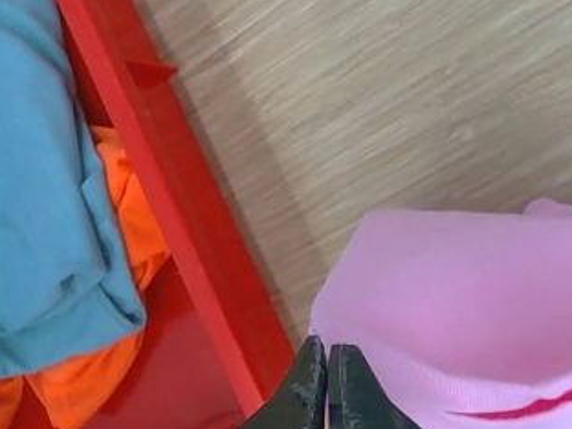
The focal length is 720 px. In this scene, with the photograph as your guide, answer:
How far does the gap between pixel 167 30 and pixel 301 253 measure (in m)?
0.153

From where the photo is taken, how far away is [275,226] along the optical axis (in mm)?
411

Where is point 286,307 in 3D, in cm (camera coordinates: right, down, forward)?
(0.1, 5.3, 41.2)

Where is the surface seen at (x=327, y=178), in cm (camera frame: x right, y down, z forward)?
(2.3, -1.9, 39.4)

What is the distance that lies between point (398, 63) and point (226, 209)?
12.7 centimetres

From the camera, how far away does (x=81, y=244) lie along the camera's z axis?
1.315ft

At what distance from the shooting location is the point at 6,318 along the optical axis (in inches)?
17.48

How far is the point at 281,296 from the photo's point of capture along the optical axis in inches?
16.26

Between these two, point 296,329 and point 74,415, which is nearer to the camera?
point 296,329

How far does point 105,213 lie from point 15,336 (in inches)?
4.36

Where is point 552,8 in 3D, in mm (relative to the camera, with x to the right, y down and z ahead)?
(125, -97, 335)

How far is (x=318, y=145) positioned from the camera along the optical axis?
39.6 centimetres

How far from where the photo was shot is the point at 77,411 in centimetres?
45.4

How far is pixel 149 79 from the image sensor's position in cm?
40.6

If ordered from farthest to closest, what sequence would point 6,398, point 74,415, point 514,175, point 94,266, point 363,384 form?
point 6,398
point 74,415
point 94,266
point 514,175
point 363,384

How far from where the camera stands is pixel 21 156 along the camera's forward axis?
429mm

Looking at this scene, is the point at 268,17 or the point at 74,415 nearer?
the point at 268,17

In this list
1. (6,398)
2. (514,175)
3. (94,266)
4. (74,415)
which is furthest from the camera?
(6,398)

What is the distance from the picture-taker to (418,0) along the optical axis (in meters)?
0.364

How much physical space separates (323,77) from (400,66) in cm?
4.3

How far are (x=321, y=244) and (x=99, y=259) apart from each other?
4.79 inches

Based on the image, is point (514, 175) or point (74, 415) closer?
point (514, 175)

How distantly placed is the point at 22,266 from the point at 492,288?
0.274 meters
